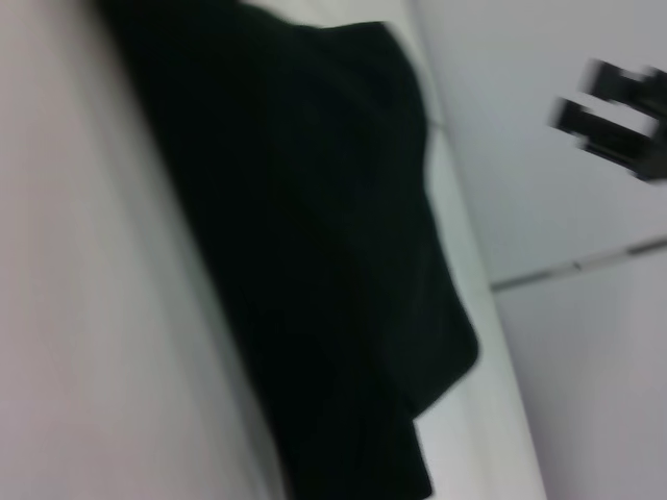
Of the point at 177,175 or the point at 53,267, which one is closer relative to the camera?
the point at 53,267

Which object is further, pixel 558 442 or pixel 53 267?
pixel 558 442

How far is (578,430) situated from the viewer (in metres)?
0.708

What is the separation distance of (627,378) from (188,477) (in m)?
0.616

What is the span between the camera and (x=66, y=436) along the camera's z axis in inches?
6.44

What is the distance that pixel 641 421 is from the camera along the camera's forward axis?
2.232 ft

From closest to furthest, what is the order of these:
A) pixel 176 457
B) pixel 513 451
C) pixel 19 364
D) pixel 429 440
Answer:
1. pixel 19 364
2. pixel 176 457
3. pixel 429 440
4. pixel 513 451

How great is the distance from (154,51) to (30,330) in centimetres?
12.7

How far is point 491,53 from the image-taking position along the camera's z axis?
30.93 inches

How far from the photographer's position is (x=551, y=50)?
0.752m

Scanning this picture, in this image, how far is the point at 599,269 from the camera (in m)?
0.712

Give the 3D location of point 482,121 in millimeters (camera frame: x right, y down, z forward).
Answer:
(192, -164, 786)

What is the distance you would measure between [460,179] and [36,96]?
639 millimetres

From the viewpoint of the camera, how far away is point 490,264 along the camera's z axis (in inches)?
30.12

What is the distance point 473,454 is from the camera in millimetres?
490

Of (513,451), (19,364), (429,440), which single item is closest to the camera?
(19,364)

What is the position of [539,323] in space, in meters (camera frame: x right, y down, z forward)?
(0.246, 0.080, 0.737)

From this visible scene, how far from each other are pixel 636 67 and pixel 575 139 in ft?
0.319

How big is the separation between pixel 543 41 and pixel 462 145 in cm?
15.0

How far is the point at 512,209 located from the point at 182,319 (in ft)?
2.007

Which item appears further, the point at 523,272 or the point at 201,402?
the point at 523,272

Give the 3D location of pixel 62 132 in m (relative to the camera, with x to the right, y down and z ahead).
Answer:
(-0.080, -0.037, 0.193)

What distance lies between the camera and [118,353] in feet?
0.615
